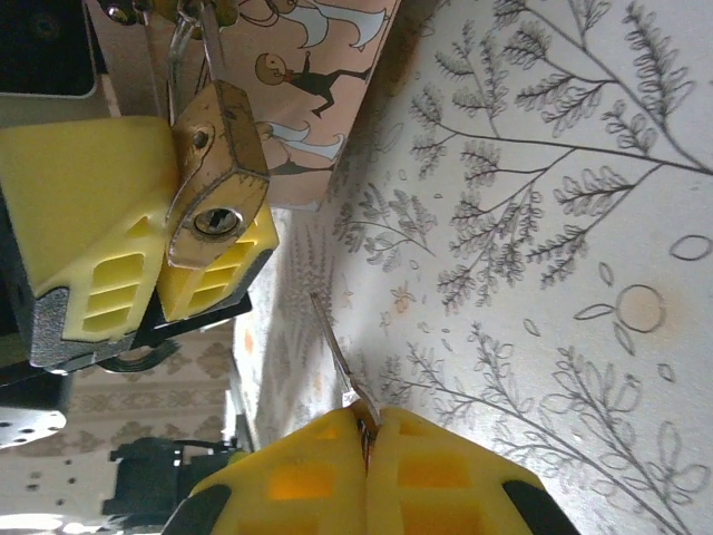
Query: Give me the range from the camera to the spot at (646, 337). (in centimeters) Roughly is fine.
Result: 8 centimeters
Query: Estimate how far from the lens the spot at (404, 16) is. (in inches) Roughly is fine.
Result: 7 inches
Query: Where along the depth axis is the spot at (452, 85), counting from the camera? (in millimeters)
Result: 140 millimeters
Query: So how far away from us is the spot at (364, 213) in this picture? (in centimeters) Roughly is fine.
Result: 21 centimeters
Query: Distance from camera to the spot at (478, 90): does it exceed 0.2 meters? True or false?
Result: false
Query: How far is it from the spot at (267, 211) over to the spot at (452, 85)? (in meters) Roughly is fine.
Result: 0.08 meters
